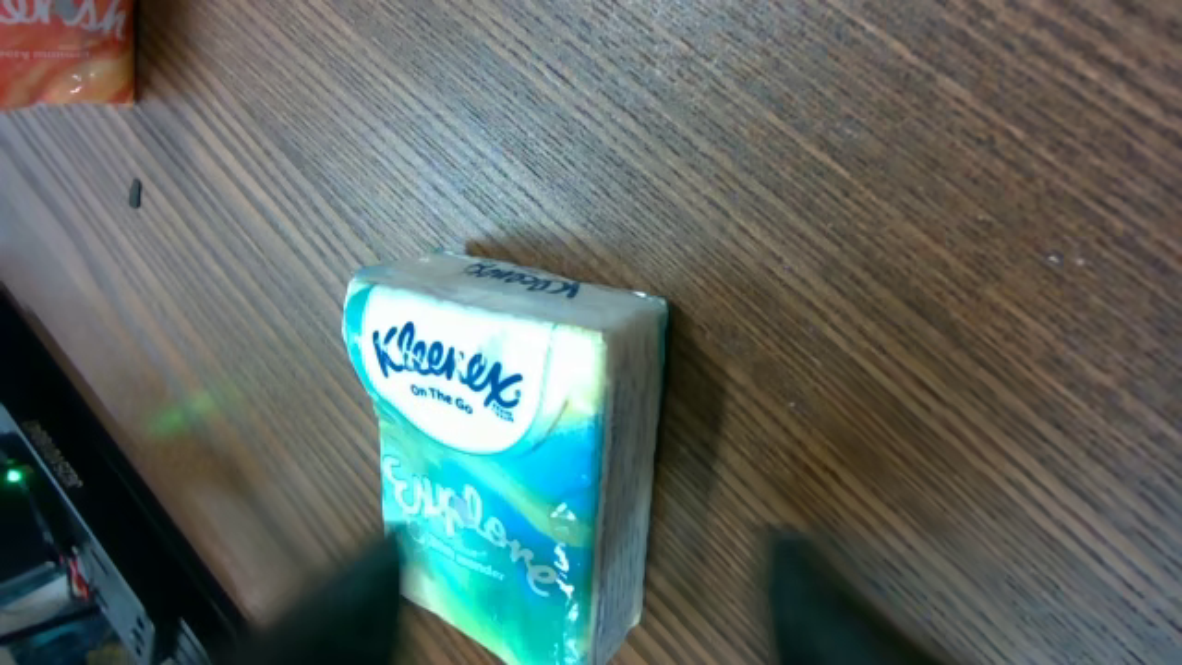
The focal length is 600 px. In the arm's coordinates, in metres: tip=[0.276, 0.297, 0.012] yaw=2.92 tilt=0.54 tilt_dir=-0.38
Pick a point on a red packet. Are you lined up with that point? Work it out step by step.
Red packet: pixel (67, 45)
Going straight down, the gripper lands at: (584, 550)
Gap right in the image: about -0.157 m
Gap up in the image: about 0.082 m
Image right, in the arm's axes = (cos(yaw), sin(yaw)) = (cos(2.92), sin(2.92)) = (-0.976, 0.220)
Image up, in the arm's axes = (-sin(yaw), cos(yaw)) = (-0.220, -0.976)
Move = gap right * image right + gap up * image up = -0.157 * (-0.976, 0.220) + 0.082 * (-0.220, -0.976) = (0.135, -0.115) m
Target = tip + move = (0.276, 0.297) + (0.135, -0.115) = (0.411, 0.182) m
Distance to move = sqrt(0.135^2 + (-0.115)^2) = 0.177 m
Lined up (within 0.02 m)? 0.177 >= 0.02, so no
